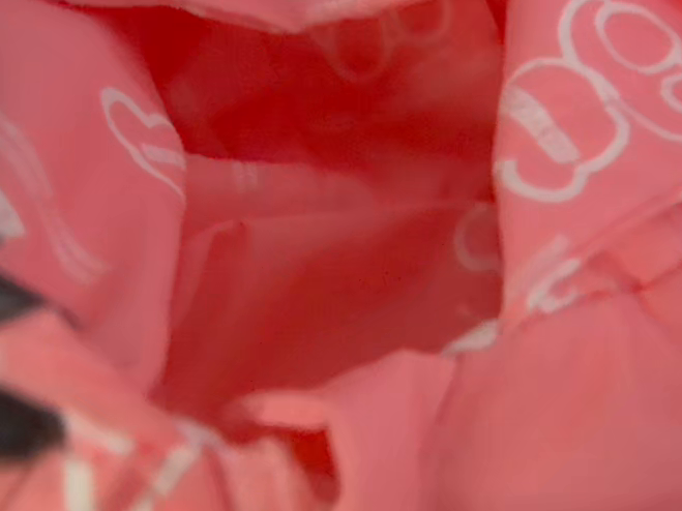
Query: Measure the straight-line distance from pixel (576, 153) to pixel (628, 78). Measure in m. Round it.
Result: Estimated: 0.02 meters.
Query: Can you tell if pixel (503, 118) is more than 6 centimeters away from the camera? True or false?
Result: true
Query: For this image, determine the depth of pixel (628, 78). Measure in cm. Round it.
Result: 13 centimeters from the camera.
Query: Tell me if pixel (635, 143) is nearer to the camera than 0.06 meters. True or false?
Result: false
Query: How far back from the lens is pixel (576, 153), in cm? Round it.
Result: Depth: 12 centimeters.
